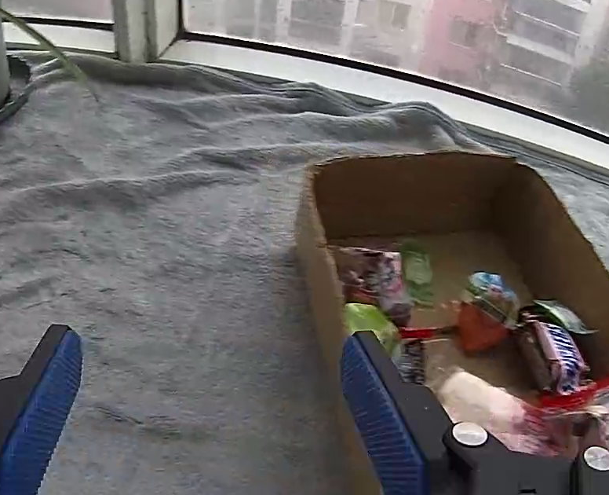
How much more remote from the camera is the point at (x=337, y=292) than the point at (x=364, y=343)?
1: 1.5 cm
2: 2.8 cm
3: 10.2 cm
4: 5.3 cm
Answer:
3: 10.2 cm
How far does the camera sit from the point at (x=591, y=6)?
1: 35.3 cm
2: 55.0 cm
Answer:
1: 35.3 cm
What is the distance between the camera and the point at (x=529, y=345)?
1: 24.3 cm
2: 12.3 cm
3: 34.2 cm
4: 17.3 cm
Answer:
1: 24.3 cm
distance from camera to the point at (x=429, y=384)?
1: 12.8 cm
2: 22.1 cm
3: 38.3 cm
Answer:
2: 22.1 cm
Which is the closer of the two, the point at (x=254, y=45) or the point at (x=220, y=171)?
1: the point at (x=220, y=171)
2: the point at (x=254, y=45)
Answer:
1: the point at (x=220, y=171)
